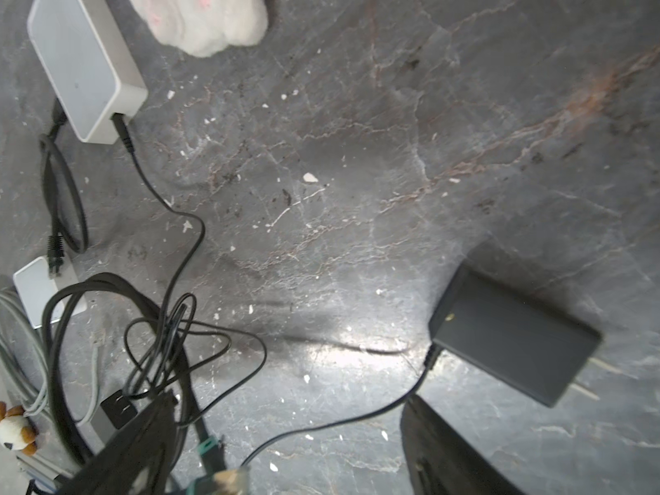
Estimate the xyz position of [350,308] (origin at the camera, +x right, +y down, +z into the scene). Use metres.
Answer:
(0.012, 0.036, 0.176)

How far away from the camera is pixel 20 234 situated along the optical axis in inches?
12.11

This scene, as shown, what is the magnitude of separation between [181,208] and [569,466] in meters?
0.273

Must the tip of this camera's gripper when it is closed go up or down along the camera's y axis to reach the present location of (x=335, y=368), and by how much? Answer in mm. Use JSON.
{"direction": "down", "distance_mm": 26}

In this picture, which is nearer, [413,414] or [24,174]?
[413,414]

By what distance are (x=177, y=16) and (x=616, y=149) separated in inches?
7.96

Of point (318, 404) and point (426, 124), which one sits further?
point (318, 404)

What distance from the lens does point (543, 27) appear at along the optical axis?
123 millimetres

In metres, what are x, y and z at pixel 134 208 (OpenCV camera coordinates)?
(-0.174, -0.032, 0.223)

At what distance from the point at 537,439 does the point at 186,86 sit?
0.285 metres

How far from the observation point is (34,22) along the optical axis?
18.8 centimetres

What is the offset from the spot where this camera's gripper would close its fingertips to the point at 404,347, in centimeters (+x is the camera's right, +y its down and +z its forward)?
(5.7, 0.4, 7.7)

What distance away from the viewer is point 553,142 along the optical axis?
5.11 inches

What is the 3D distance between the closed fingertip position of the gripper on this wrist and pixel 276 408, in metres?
0.142

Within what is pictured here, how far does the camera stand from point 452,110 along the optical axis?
0.453ft

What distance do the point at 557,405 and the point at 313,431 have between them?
0.145 meters

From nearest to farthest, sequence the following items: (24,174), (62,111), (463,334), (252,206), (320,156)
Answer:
(463,334) → (320,156) → (252,206) → (62,111) → (24,174)

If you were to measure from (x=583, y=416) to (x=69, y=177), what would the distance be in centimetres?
37.3

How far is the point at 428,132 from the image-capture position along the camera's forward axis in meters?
0.143

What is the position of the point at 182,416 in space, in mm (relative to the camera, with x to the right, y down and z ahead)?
(-95, 102, 166)

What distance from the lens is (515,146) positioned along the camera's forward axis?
13.4cm

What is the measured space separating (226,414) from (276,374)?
7.8 cm

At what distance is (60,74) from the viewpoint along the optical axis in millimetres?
190

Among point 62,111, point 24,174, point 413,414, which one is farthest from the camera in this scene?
point 24,174

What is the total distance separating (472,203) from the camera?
14.3cm

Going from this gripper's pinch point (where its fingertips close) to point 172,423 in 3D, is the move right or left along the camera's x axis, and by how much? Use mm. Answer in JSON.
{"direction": "left", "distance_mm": 36}

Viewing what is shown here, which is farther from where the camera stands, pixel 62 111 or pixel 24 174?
pixel 24 174
